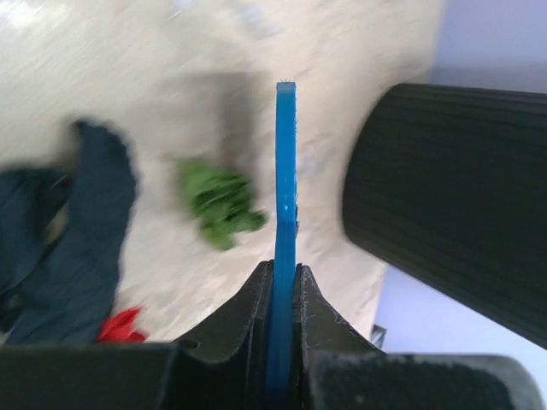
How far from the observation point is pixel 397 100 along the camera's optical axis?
1.065 feet

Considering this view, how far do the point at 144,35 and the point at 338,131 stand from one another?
0.18m

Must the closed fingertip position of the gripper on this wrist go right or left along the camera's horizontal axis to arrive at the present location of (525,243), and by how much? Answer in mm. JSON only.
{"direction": "right", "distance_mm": 166}

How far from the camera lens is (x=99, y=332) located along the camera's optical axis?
19.0 cm

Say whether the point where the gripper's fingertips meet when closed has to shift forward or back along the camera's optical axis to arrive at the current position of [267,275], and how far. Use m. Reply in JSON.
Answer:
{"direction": "back", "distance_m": 0.024}

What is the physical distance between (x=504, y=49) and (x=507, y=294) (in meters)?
0.26

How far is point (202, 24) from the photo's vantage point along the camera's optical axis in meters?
0.18

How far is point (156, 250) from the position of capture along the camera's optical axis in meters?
0.21

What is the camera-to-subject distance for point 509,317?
264 millimetres

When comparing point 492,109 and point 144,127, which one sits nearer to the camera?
point 144,127

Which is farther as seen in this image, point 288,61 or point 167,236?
point 288,61

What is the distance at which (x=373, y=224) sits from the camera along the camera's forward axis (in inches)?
12.83

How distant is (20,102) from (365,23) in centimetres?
24.1

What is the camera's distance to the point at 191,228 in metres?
0.22

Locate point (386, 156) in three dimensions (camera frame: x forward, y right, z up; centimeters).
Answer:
(30.5, 9.7, 4.1)

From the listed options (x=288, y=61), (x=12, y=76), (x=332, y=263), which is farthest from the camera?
(x=332, y=263)

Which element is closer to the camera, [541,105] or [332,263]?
[541,105]

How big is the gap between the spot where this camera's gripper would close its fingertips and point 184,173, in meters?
0.08

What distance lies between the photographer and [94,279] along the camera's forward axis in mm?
179

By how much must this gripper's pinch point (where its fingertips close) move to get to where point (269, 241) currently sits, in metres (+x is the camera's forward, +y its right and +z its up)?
(0.133, -0.007, -0.002)

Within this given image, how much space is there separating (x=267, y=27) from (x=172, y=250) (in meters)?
0.14

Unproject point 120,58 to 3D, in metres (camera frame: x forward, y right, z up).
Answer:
(0.159, -0.064, 0.061)

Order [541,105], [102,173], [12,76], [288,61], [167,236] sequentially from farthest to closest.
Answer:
[541,105]
[288,61]
[167,236]
[102,173]
[12,76]

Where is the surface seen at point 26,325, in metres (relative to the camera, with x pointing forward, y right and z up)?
(0.160, -0.102, -0.050)

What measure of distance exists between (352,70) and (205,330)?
0.853 feet

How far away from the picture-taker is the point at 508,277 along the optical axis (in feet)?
0.81

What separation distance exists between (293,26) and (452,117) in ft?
0.49
